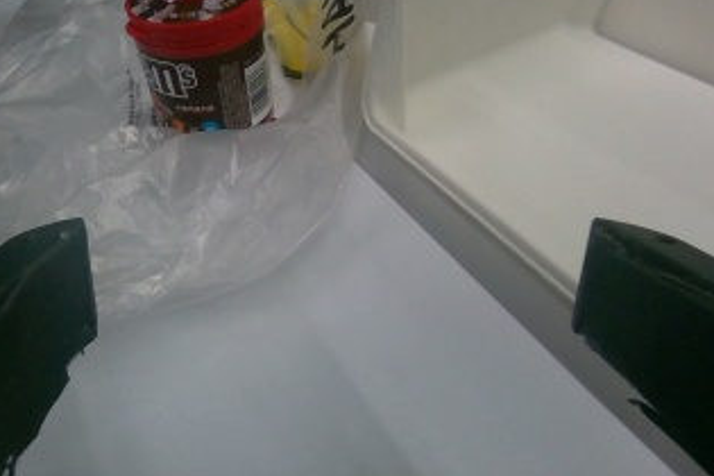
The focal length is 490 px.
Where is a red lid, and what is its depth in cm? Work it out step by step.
Position in the image: (198, 35)
Edge pixels: (130, 18), (259, 6)
Size in the image = sqrt((259 - 130)^2 + (18 - 6)^2) = 130 px
Real size: about 5.8 cm
Depth = focal length * real size / size in the image = 490 * 5.8 / 130 = 21.9 cm
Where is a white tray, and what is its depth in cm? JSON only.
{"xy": [493, 105], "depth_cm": 27.3}
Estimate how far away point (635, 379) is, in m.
0.074
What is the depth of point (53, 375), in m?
0.072
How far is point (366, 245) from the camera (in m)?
0.214
